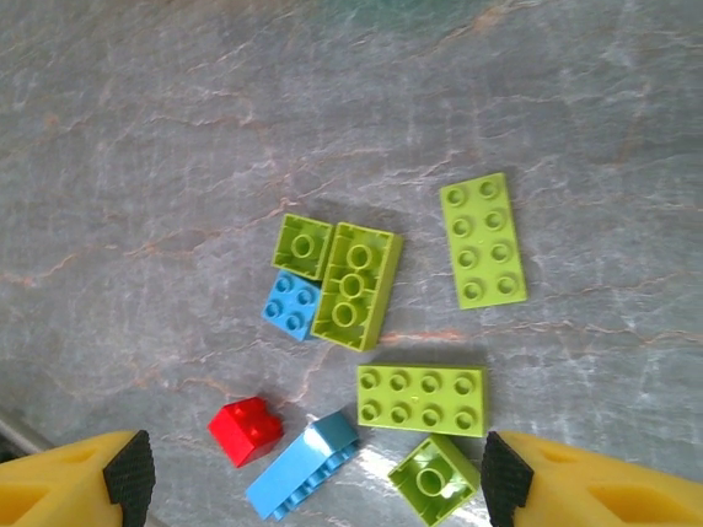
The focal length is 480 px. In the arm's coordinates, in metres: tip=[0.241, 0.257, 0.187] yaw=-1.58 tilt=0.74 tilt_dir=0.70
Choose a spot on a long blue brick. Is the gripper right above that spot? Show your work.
Long blue brick: at (302, 463)
Spot straight below the gripper: (487, 368)
Offset right in the image ≈ -0.092 m
Offset up in the image ≈ -0.052 m
Image right, in the arm's axes = (cos(yaw), sin(yaw)) = (cos(-1.58), sin(-1.58)) = (-0.009, -1.000)
Image up, in the arm's axes = (-sin(yaw), cos(yaw)) = (1.000, -0.009)
Move = offset right · image right + offset up · image up = -0.092 · (-0.009, -1.000) + (-0.052) · (1.000, -0.009) = (-0.051, 0.092) m
New position = tip + move = (0.241, 0.257) + (-0.051, 0.092) = (0.190, 0.349) m
Length of the move = √((-0.051)² + 0.092²) = 0.105 m
Lined up (within 0.02 m)? 0.105 ≥ 0.02, so no
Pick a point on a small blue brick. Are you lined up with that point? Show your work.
Small blue brick: at (291, 305)
Spot straight below the gripper: (487, 368)
Offset right in the image ≈ -0.105 m
Offset up in the image ≈ 0.032 m
Image right, in the arm's axes = (cos(yaw), sin(yaw)) = (cos(-1.58), sin(-1.58)) = (-0.009, -1.000)
Image up, in the arm's axes = (-sin(yaw), cos(yaw)) = (1.000, -0.009)
Move = offset right · image right + offset up · image up = -0.105 · (-0.009, -1.000) + 0.032 · (1.000, -0.009) = (0.033, 0.105) m
New position = tip + move = (0.241, 0.257) + (0.033, 0.105) = (0.274, 0.362) m
Length of the move = √(0.033² + 0.105²) = 0.110 m
Lined up (within 0.02 m)? 0.110 ≥ 0.02, so no
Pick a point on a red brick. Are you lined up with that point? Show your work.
Red brick: at (246, 426)
Spot straight below the gripper: (487, 368)
Offset right in the image ≈ -0.133 m
Offset up in the image ≈ -0.038 m
Image right, in the arm's axes = (cos(yaw), sin(yaw)) = (cos(-1.58), sin(-1.58)) = (-0.009, -1.000)
Image up, in the arm's axes = (-sin(yaw), cos(yaw)) = (1.000, -0.009)
Move = offset right · image right + offset up · image up = -0.133 · (-0.009, -1.000) + (-0.038) · (1.000, -0.009) = (-0.037, 0.133) m
New position = tip + move = (0.241, 0.257) + (-0.037, 0.133) = (0.204, 0.390) m
Length of the move = √((-0.037)² + 0.133²) = 0.138 m
Lined up (within 0.02 m)? 0.138 ≥ 0.02, so no
